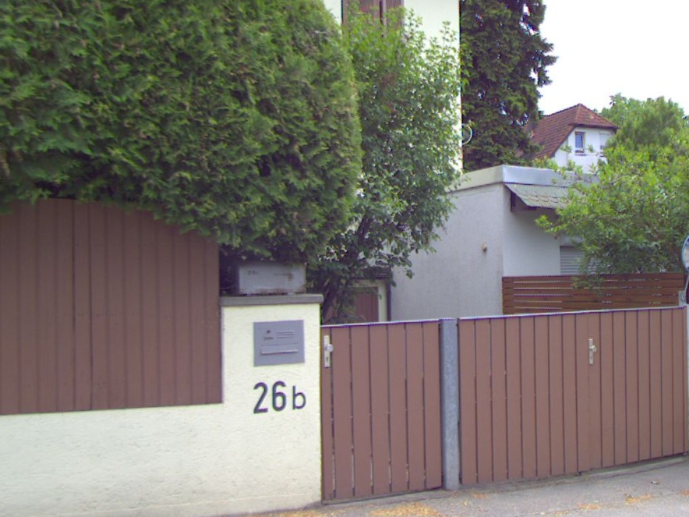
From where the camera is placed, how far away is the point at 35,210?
15.3ft

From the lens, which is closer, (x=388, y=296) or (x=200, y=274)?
(x=200, y=274)

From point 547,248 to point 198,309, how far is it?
21.2 ft

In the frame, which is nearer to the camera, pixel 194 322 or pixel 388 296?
pixel 194 322

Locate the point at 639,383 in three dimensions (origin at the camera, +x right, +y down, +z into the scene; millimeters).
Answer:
(2768, 1125, 6975)

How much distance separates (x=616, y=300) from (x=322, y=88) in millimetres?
4560

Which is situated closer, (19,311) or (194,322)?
(19,311)

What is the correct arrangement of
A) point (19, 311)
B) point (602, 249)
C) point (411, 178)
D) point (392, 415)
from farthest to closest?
1. point (602, 249)
2. point (411, 178)
3. point (392, 415)
4. point (19, 311)

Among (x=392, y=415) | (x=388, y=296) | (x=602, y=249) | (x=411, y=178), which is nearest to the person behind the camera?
(x=392, y=415)

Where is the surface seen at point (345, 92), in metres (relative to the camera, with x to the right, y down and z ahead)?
(0.02, -1.11, 5.42)

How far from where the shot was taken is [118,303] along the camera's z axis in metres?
4.84

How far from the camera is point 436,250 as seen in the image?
11065 mm

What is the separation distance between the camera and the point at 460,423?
19.7ft

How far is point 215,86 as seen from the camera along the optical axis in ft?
15.1

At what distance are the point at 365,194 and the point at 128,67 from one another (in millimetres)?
3371

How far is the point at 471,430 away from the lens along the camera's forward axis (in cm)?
605

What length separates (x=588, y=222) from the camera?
28.8ft

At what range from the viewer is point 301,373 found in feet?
17.4

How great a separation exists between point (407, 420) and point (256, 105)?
8.30ft

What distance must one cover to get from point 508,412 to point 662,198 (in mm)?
2935

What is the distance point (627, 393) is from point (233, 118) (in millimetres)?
4452

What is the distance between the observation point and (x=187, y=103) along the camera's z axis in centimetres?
453

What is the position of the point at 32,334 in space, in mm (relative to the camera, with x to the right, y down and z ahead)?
(-1830, 438, 4657)
